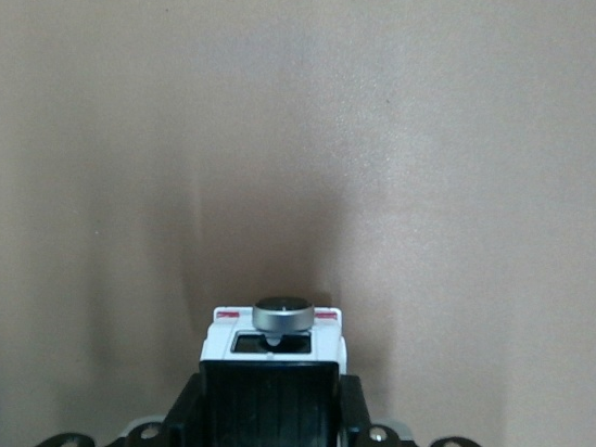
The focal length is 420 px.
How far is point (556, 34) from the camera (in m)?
0.163
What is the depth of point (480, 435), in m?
0.183
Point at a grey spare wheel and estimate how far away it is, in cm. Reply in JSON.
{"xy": [281, 314], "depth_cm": 13.8}
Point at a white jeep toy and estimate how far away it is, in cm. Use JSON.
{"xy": [223, 341], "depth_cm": 13.6}
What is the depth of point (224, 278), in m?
0.173
